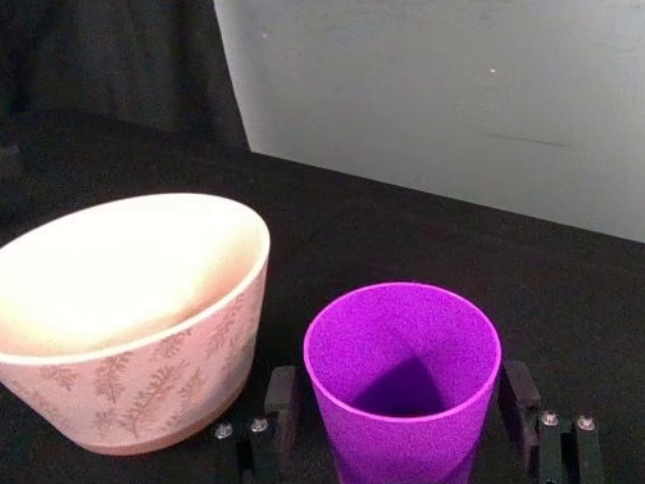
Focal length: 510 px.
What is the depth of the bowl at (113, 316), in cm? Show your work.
Physical size: about 12.9 cm
Opposite edges: (112, 202), (112, 453)
Size in the image = 453 - 202 = 251 px
Distance from the camera = focal length * physical size / size in the image = 510 * 12.9 / 251 = 26.2 cm
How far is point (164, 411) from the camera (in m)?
0.207
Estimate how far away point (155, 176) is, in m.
0.512
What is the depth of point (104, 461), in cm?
22.7
